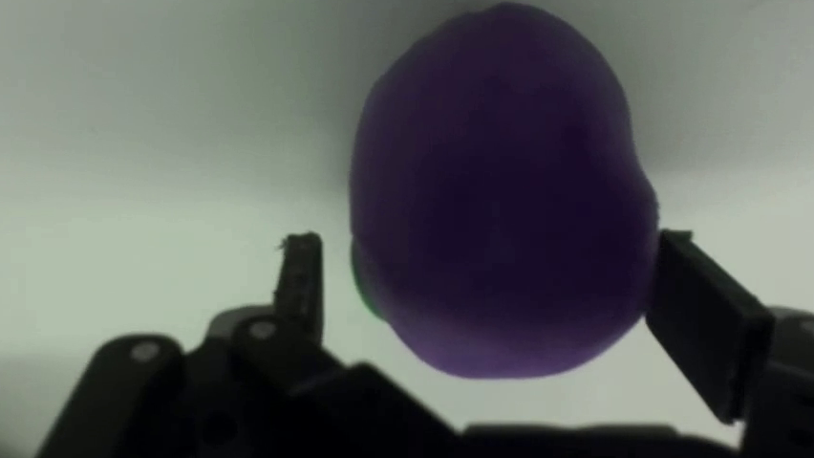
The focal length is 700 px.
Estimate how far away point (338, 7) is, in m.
0.183
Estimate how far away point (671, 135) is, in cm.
18.5
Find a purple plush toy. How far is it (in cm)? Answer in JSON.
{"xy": [500, 180], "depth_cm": 12.5}
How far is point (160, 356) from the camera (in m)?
0.110
